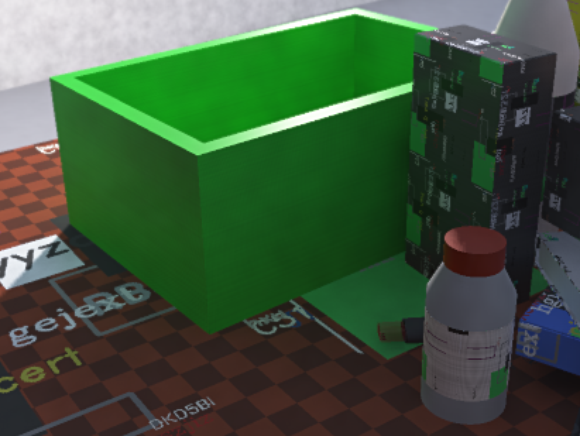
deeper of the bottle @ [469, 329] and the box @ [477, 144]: box
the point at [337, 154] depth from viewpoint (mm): 562
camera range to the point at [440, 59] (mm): 533
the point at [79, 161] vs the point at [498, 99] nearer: point at [498, 99]
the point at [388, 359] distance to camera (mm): 521
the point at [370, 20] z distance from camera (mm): 769
